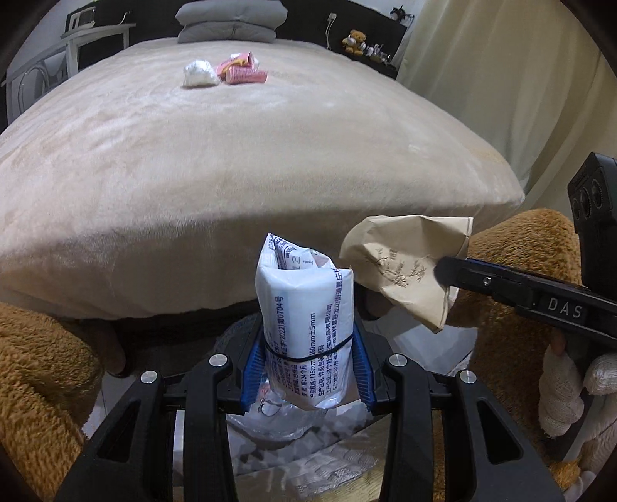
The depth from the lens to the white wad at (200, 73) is 245 millimeters.
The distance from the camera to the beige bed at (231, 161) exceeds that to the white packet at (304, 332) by 109 millimeters.
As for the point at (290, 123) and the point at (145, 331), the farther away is the point at (145, 331).
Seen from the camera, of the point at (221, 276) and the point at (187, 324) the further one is the point at (187, 324).
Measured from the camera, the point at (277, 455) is 404 millimeters away.
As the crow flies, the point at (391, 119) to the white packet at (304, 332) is 386 millimeters.
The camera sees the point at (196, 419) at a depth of 47 millimeters.
